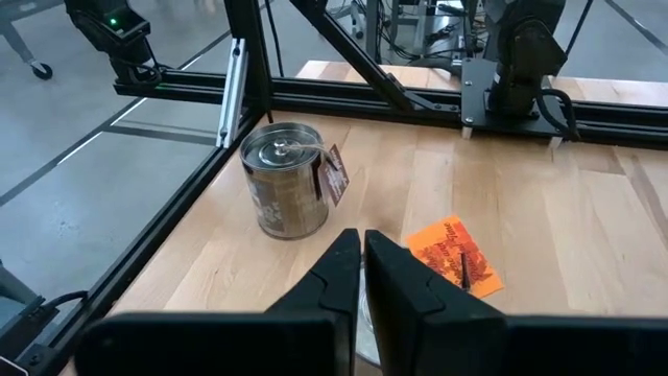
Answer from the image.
How wide is the tin can at [282, 158], so I know how far to open the claw? Answer in a sentence. Answer: Measured across, the tin can at [282, 158] comes to 6 centimeters.
Which is the far one, the orange tag at [439, 243] or the tin can at [282, 158]? Answer in a sentence. Answer: Of the two, the orange tag at [439, 243] and the tin can at [282, 158], the farther is the tin can.
I'm curious how long the tin can at [282, 158] is. Answer in a sentence. Answer: The actual length of the tin can at [282, 158] is close to 11 centimeters.
How far apart are the tin can at [282, 158] and the orange tag at [439, 243] in real space, point to point? Answer in a sentence. Answer: Taking depth into account, the tin can at [282, 158] and the orange tag at [439, 243] are 15 centimeters apart.
